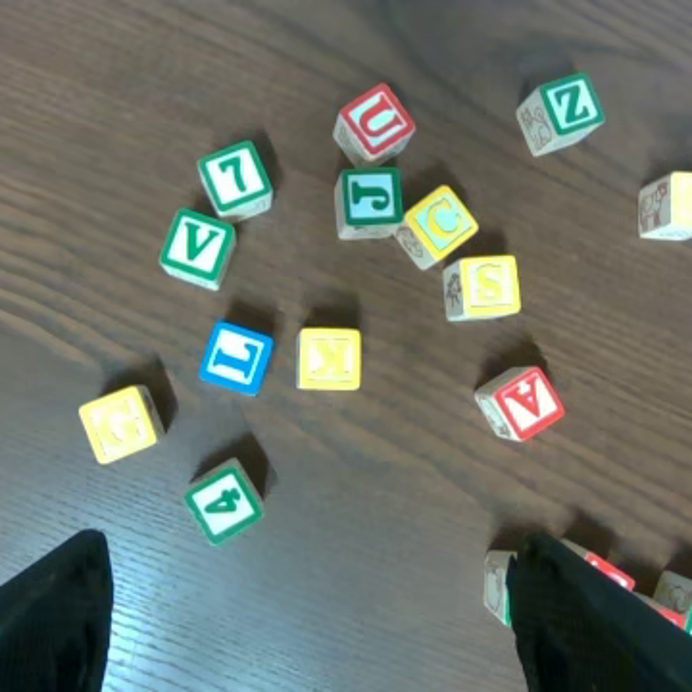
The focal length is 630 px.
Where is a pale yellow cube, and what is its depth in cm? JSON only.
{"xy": [483, 277], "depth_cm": 32.2}
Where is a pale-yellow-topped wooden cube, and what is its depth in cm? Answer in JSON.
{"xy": [679, 198], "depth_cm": 33.3}
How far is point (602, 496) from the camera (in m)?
0.350
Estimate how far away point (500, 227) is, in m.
0.354
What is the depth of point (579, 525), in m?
0.348
